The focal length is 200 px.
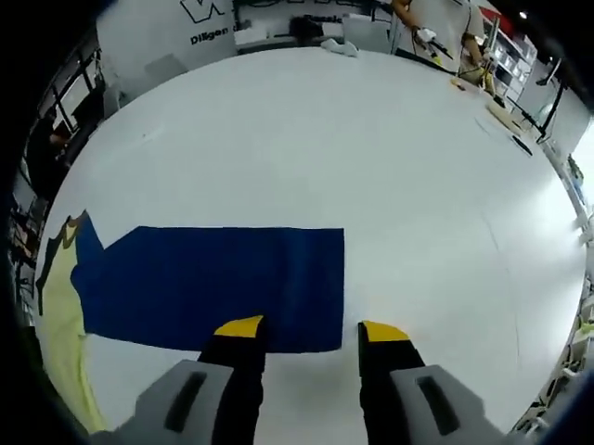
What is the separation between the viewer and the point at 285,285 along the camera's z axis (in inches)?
5.17

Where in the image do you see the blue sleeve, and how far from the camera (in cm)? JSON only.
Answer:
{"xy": [214, 288], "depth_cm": 12.9}

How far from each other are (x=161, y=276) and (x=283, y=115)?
24.1cm

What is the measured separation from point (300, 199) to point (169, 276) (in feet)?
0.432

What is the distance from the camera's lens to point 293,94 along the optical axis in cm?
26.7

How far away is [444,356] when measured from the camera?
0.336ft

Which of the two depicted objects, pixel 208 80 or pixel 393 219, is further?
pixel 208 80

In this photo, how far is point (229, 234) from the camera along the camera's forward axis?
0.490 ft

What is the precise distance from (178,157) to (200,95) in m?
0.248

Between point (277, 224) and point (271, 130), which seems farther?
point (271, 130)

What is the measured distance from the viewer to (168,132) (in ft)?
0.783

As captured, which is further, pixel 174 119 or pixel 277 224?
pixel 174 119

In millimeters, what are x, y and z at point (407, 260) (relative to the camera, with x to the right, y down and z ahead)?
(79, 23, 139)

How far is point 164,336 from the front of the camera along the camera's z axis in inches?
4.26

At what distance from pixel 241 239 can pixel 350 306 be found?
0.312 feet

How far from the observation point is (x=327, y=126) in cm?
21.7

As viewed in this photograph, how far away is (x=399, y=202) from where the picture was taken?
0.538ft

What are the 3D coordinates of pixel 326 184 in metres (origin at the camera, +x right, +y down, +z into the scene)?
(0.017, -0.044, 0.173)
